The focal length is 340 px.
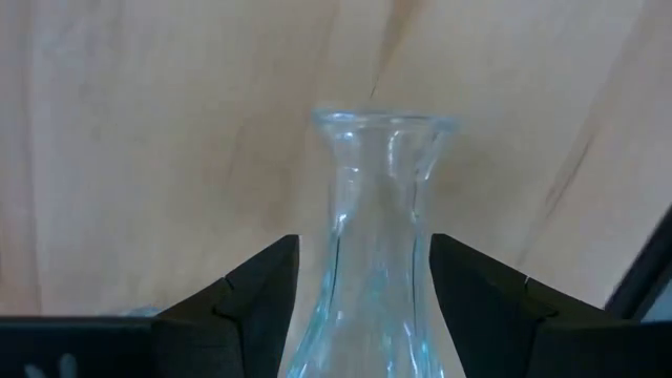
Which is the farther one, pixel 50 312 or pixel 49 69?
pixel 50 312

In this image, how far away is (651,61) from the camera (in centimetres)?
10.7

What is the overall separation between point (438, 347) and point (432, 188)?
0.235ft

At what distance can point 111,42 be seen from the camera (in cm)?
9.0

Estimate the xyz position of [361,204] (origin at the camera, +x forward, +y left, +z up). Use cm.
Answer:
(11.5, -0.8, -0.4)

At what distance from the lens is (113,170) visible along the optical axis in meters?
0.103

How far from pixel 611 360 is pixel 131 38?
120mm

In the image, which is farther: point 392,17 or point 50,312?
point 50,312

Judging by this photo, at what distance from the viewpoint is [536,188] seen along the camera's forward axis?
0.393 ft

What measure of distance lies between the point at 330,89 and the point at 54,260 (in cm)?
10.7

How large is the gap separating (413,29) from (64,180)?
0.371 feet

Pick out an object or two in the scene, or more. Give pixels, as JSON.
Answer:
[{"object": "clear glass vase", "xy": [378, 200]}]

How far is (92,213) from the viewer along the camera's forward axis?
107mm

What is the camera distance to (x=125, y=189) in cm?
10.5

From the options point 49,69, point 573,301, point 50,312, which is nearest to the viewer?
point 573,301

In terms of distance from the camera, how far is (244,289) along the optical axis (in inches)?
2.69

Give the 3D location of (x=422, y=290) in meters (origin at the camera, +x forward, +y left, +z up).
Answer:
(0.129, -0.032, -0.037)

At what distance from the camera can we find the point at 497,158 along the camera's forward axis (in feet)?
0.373
